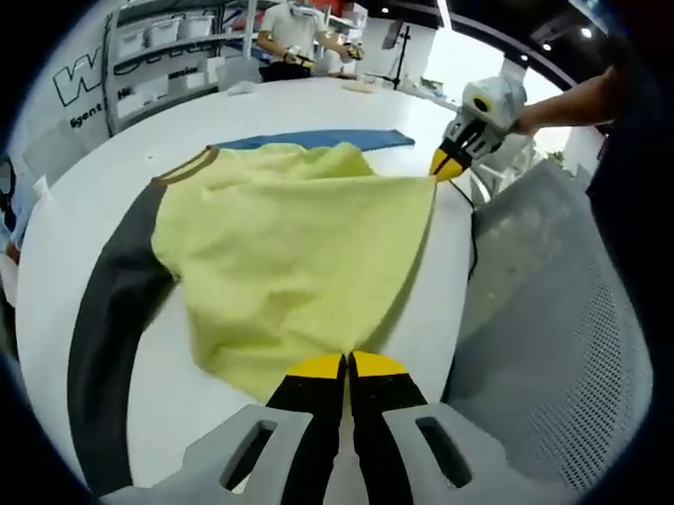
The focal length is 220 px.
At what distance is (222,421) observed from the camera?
0.335 ft

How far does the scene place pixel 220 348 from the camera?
12.8cm

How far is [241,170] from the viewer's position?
0.281m

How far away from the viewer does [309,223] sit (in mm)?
209

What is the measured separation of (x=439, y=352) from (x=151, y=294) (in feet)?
0.835

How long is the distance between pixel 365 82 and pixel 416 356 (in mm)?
2077

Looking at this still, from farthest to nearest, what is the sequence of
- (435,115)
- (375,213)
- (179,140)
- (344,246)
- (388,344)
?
(435,115)
(179,140)
(375,213)
(344,246)
(388,344)

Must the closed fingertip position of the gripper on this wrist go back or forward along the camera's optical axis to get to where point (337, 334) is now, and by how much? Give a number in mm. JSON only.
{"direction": "forward", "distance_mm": 26}

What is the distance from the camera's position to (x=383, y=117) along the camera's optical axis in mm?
627

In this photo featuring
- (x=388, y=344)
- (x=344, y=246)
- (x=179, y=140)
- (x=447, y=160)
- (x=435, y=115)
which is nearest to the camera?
(x=388, y=344)

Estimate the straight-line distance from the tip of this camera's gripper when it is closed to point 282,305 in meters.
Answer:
0.054

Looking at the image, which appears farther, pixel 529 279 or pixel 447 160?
pixel 447 160

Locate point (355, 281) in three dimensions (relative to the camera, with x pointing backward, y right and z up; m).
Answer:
(-0.187, 0.012, -0.024)

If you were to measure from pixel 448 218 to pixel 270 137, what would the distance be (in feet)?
1.151

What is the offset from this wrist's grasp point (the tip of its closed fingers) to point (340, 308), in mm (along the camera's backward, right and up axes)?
(-43, 2, 7)

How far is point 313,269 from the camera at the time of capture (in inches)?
7.26

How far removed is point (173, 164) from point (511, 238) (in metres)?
0.541

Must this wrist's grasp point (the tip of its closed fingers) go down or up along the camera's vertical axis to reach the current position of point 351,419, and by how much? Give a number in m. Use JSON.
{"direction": "down", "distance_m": 0.061}

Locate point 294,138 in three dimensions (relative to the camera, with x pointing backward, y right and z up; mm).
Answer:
(-386, -91, 220)

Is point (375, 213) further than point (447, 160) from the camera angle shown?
No

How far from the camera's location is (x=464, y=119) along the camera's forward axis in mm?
242

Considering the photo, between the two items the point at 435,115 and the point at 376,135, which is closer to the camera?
the point at 376,135

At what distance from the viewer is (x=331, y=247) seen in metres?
0.202

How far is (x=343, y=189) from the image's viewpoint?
231 mm

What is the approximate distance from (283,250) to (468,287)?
213mm

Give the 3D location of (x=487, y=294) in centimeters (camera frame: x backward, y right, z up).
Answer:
(-21.0, 16.4, -4.7)

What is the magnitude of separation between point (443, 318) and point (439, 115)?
124.7 cm
